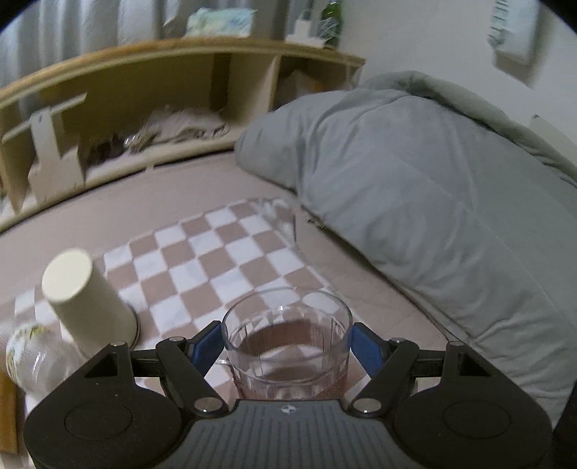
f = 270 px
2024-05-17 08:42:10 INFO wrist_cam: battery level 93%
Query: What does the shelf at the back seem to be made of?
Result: It seems to be made of light-coloured wood.
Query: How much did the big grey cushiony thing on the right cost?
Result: I can't tell its price from the photo.
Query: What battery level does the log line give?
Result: 93%
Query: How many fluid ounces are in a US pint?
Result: 16 fluid ounces
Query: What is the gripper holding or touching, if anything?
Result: A clear, round glass or cup.
Query: Which is closest to the camera between the grey duvet at (432, 201) and the wooden shelf at (180, 90)?
Result: The grey duvet is closer to the camera.
